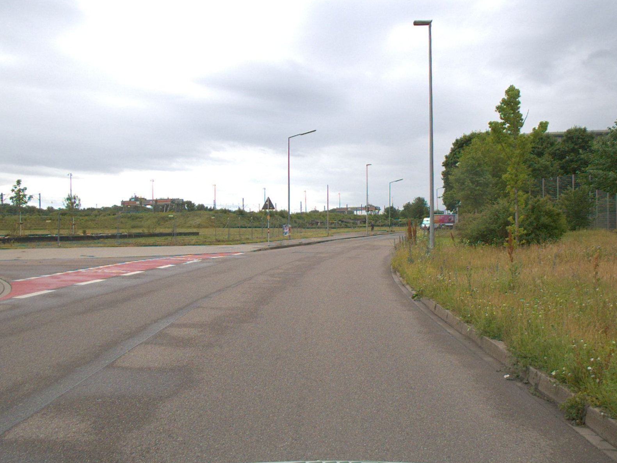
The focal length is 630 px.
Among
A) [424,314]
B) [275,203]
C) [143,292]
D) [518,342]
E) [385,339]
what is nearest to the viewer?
[518,342]

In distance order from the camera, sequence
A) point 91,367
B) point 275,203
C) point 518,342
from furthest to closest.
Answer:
point 275,203
point 518,342
point 91,367

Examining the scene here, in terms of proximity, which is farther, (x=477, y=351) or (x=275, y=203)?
(x=275, y=203)

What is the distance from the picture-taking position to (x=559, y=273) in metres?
10.8

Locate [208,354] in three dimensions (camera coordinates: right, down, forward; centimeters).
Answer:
(-110, 129, 693)

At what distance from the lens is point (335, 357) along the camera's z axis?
6805 mm

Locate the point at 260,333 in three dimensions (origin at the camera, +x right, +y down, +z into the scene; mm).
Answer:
(-621, 1267, 8246)

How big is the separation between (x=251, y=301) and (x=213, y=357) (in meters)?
4.64

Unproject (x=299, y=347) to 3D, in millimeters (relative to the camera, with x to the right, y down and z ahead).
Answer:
(-108, 1277, 7274)

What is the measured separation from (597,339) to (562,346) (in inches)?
16.4

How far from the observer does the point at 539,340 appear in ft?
20.7

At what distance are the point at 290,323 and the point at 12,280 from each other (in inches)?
382

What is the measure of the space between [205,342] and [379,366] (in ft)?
7.35

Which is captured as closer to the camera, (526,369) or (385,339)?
(526,369)

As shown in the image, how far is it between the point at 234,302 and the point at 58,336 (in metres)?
3.95

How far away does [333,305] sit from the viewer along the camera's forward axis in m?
11.1

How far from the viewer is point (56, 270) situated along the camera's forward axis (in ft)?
59.8

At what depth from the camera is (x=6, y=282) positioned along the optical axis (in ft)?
49.7

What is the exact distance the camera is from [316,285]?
14457mm

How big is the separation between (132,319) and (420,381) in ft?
16.4

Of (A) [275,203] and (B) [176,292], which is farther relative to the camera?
(A) [275,203]

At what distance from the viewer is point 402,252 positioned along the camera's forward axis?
20.0m

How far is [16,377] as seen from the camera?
5827 mm
